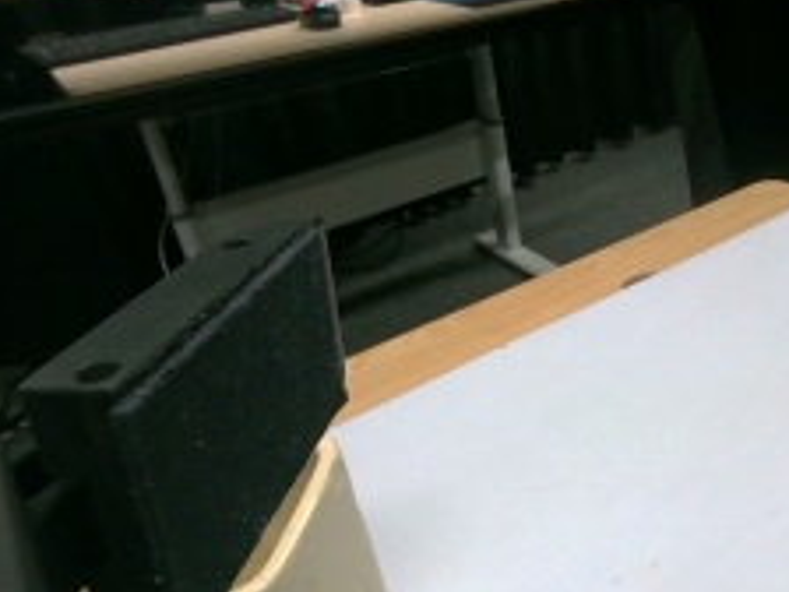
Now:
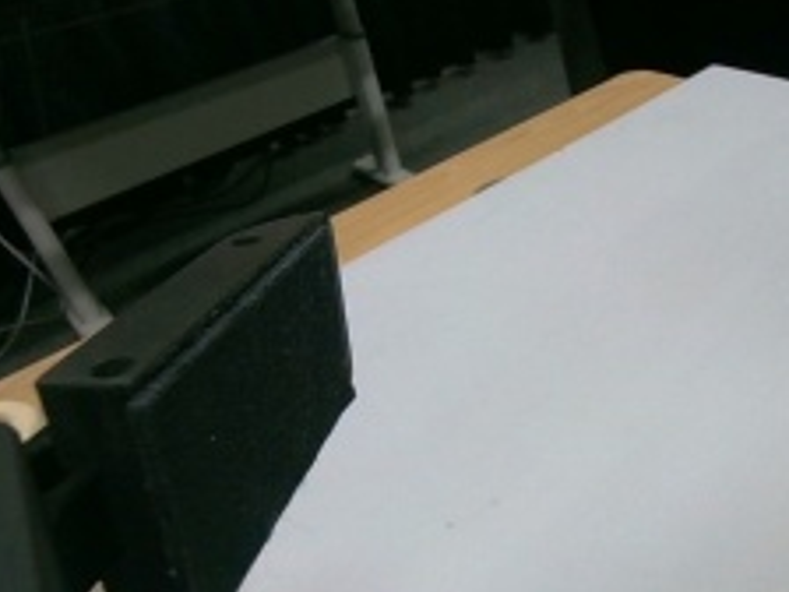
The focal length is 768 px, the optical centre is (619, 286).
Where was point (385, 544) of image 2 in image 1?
out of view
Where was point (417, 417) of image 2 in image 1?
[581, 484]
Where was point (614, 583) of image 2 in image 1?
out of view
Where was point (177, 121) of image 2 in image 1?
[332, 189]
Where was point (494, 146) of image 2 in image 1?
[640, 242]
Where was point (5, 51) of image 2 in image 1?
[198, 120]
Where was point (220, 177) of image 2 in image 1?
[356, 241]
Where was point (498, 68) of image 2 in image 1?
[617, 157]
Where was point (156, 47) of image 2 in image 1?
[319, 122]
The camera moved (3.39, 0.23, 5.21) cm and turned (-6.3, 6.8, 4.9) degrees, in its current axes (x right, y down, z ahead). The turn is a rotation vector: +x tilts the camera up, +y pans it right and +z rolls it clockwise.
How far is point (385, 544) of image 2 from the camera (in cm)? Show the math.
Same point in image 1: out of view, so can't triangulate
Depth ≈ 30.5 cm
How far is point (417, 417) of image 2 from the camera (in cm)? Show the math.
Same point in image 1: (581, 484)
Lens distortion: small
Without the rotation = (581, 484) rotated by (6.3, -6.8, -4.9) degrees = (504, 404)
Parallax in x = 504 - 417 = 87 px
Pixels from centre = 504 - 619 = -115 px
Depth = (focal length · move right - pixels from centre · move ahead) / parallax = (768 · 3.39 - (-115) · 5.21) / 87 = (2603.52 - (-599.15)) / 87 = 3202.67 / 87 = 36.8 cm
